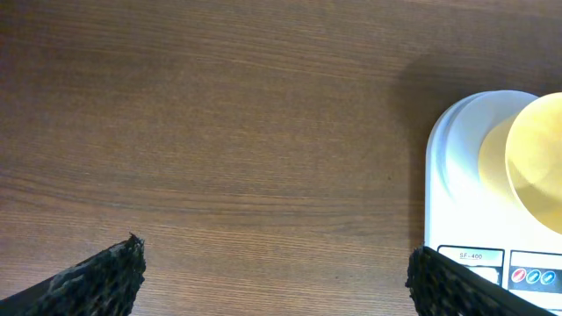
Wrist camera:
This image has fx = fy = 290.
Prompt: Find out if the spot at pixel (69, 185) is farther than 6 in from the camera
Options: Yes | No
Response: Yes

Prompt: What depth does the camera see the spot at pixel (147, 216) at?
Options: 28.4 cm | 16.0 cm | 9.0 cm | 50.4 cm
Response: 28.4 cm

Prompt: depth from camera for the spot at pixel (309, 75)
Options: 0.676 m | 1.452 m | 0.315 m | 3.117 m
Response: 0.315 m

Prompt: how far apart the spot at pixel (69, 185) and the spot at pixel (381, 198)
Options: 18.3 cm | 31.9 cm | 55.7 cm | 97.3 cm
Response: 31.9 cm

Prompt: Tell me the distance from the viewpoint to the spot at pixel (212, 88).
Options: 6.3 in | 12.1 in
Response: 12.1 in

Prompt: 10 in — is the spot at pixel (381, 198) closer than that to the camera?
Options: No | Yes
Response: No

